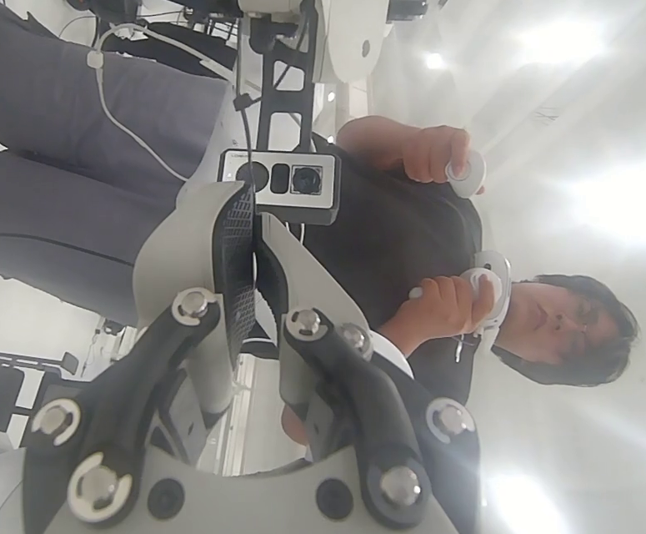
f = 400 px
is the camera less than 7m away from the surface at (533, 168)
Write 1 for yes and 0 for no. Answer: 1
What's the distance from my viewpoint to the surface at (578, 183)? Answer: 3.31m
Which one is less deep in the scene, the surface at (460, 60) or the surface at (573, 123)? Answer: the surface at (573, 123)
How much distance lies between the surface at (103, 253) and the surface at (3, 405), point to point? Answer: 1.38m
